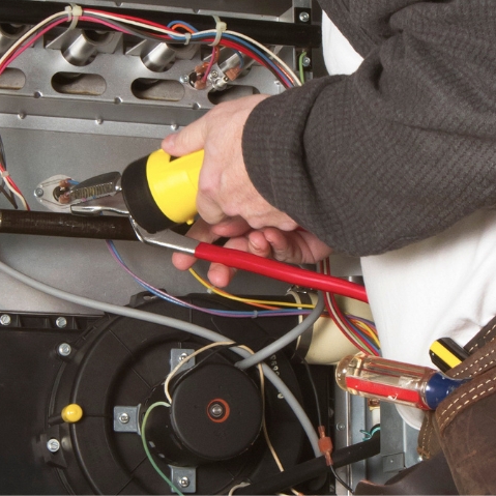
required jaw opening for the yellow-handled tool at column 162, row 190 (inches) ... 2.6
